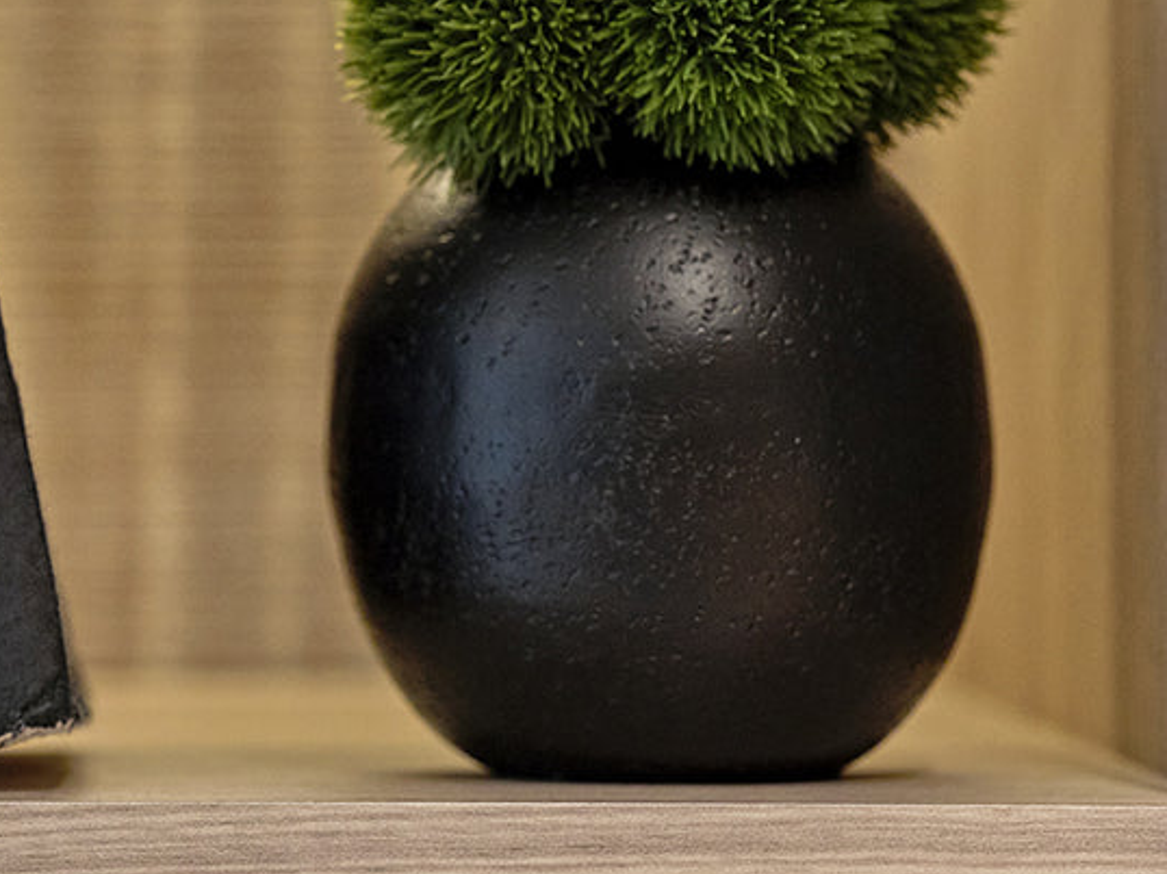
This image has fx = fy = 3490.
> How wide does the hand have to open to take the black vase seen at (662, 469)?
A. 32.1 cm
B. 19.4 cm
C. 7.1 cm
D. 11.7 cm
D
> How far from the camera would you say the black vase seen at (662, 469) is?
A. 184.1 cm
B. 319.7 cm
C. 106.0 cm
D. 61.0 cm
D
